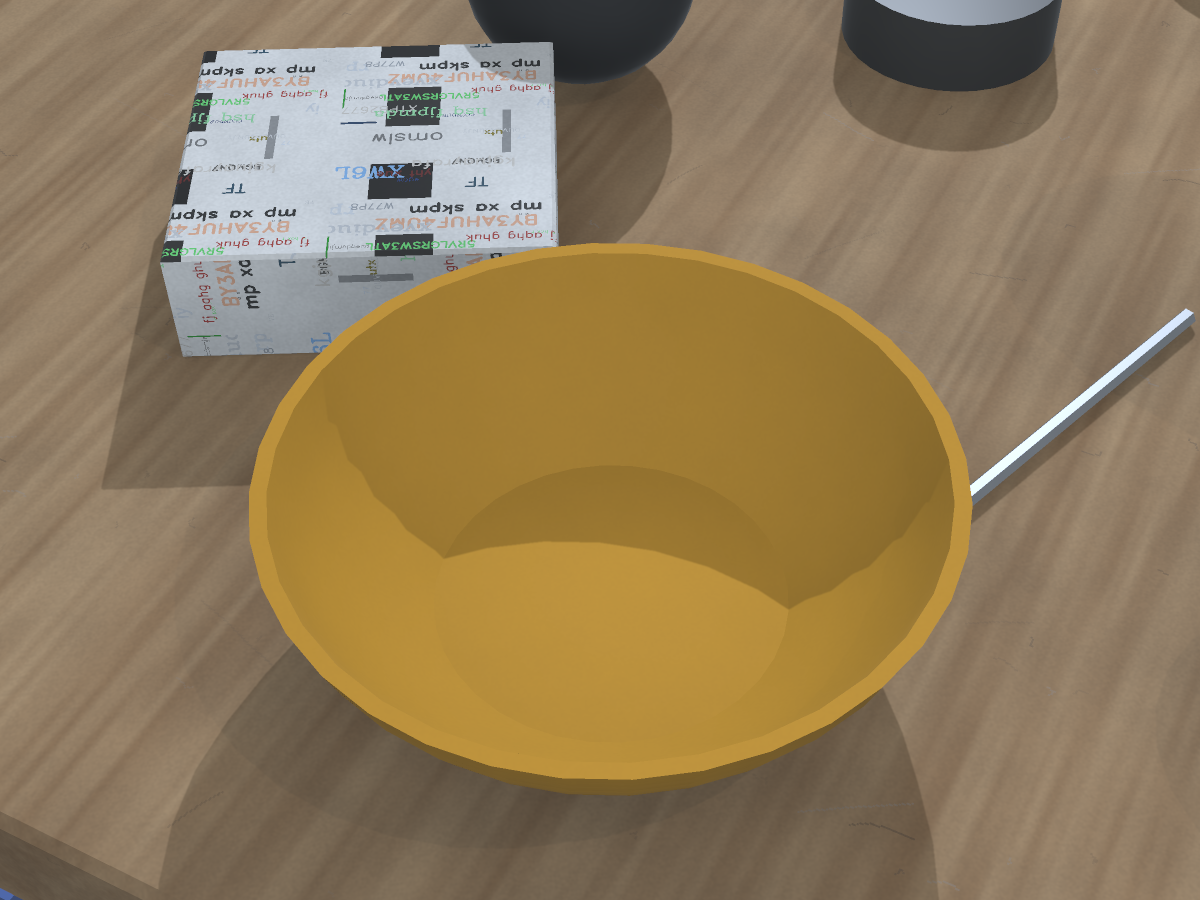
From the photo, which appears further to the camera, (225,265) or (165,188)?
(165,188)

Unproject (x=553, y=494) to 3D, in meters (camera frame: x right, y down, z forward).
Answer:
(-0.009, 0.009, 0.358)

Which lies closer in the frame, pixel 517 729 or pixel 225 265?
pixel 517 729

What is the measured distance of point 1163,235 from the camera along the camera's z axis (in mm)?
415

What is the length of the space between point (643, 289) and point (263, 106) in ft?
0.343

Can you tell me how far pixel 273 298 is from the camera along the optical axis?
38.0 centimetres

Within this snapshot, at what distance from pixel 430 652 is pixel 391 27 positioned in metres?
0.207

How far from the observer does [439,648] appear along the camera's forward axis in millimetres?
332

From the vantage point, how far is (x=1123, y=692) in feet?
1.079

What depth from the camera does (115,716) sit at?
328 mm

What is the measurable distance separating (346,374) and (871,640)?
107 millimetres

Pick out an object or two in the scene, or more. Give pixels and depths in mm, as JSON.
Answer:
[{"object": "bowl", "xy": [610, 516], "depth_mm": 354}]

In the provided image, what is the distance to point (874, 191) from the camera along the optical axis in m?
0.427

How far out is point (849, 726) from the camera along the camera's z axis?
32.5 cm

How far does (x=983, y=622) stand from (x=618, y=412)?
0.081 metres

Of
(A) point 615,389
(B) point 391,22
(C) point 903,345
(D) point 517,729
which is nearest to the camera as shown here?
(D) point 517,729

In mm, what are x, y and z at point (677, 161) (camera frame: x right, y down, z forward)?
(18, -68, 436)

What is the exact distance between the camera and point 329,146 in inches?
15.60
